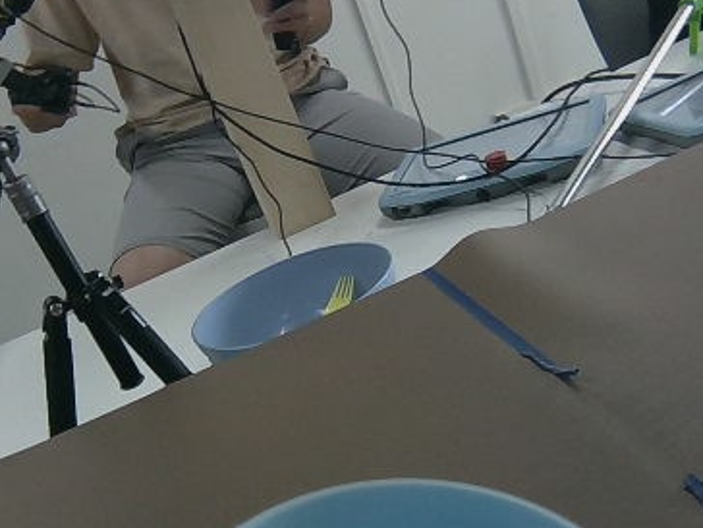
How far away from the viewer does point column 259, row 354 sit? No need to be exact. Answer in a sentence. The depth at point column 259, row 354 is 70 cm.
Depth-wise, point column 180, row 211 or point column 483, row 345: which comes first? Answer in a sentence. Measured from the camera, the closer of point column 180, row 211 and point column 483, row 345 is point column 483, row 345.
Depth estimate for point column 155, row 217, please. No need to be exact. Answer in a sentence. The distance between the lens and point column 155, row 217 is 148 cm.
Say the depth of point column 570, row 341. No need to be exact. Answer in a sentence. Point column 570, row 341 sits 55 cm from the camera.
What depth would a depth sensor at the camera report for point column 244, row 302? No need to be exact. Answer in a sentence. The depth at point column 244, row 302 is 88 cm.
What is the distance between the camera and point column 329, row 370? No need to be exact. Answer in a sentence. Point column 329, row 370 lies at roughly 63 cm from the camera.
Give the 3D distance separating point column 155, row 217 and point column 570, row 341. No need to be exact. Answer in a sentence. The distance of point column 155, row 217 from point column 570, row 341 is about 104 cm.
